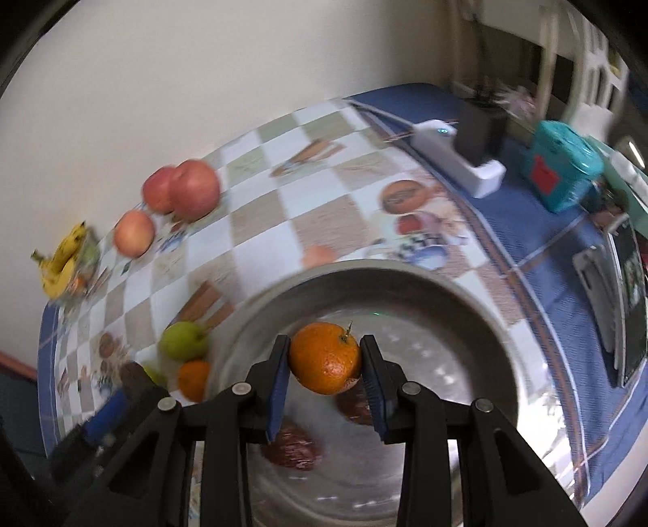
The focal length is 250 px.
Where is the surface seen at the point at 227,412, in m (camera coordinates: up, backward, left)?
(-0.043, -0.068, 0.031)

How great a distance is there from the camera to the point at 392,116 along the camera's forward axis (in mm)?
297

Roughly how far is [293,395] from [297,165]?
0.27m

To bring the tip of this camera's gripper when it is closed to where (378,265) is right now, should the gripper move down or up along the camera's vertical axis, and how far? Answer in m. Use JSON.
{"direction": "up", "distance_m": 0.047}

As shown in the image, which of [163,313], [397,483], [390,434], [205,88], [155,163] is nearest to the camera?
[390,434]

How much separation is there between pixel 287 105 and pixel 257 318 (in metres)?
0.38

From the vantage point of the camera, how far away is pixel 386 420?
69mm

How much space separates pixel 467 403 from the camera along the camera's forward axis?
0.490 ft

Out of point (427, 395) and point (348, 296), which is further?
point (348, 296)

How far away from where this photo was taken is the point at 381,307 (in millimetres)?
195

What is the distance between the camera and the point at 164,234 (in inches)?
12.65

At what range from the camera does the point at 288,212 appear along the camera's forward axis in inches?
10.00

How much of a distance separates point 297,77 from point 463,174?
1.029 feet

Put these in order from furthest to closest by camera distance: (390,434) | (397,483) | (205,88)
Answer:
(205,88) > (397,483) > (390,434)

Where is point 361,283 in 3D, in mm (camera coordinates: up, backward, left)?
(-4, -191, -30)

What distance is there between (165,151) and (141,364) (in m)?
0.36

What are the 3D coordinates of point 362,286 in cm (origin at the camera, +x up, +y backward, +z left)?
(-0.6, -19.2, -3.1)

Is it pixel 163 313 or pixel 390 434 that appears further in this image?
pixel 163 313

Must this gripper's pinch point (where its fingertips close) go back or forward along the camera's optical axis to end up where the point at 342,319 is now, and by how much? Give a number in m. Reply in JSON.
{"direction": "forward", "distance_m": 0.072}

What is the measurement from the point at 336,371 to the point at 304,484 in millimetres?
137

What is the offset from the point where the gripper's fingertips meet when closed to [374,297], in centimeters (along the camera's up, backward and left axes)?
(2.2, -6.5, -4.0)

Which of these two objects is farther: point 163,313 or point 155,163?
point 155,163

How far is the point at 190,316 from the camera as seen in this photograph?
0.24m

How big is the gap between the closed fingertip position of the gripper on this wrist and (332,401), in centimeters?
7.7

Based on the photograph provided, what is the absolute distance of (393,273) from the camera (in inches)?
7.06

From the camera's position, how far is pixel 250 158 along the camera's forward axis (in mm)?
337

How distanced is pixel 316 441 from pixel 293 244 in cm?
17.9
